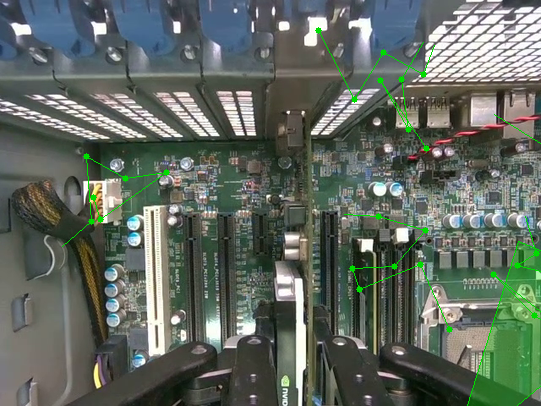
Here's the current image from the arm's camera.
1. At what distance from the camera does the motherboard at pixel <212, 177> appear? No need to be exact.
20 centimeters
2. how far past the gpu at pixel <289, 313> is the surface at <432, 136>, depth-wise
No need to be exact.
7 centimeters
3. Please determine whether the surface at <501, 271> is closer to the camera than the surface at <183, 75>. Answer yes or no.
No
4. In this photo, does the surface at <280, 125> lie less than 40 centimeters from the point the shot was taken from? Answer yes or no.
Yes
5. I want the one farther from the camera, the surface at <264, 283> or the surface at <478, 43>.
The surface at <264, 283>
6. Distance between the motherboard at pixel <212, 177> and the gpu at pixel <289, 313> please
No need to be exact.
10 centimeters
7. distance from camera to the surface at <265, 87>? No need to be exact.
10 centimeters
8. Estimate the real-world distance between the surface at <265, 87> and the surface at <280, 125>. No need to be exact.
5 centimeters
